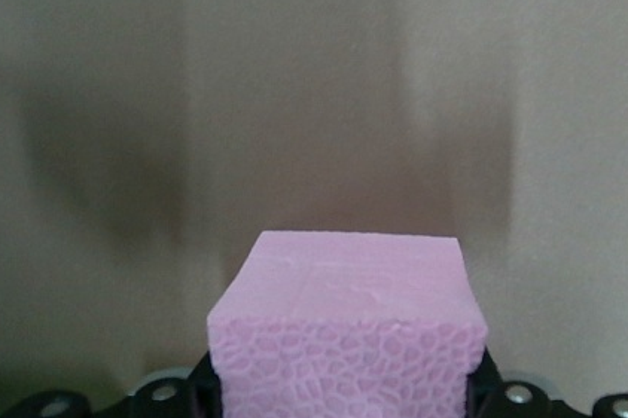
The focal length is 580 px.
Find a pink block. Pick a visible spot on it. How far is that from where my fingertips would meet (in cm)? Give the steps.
Where the fingertips would meet: at (354, 361), depth ~ 16.4 cm
Pink block: at (347, 336), depth ~ 12.3 cm
Forward = object depth - fingertip depth = 12.3 - 16.4 = -4.1 cm
Right of the fingertips ~ 0.1 cm
Down from the fingertips ~ -2.1 cm
Straight-line distance = sqrt(forward**2 + right**2 + down**2) = sqrt((-4.1)**2 + 0.1**2 + (-2.1)**2) = 4.6 cm
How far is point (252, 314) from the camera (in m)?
0.122
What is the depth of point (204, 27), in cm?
16.4
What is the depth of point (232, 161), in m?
0.171
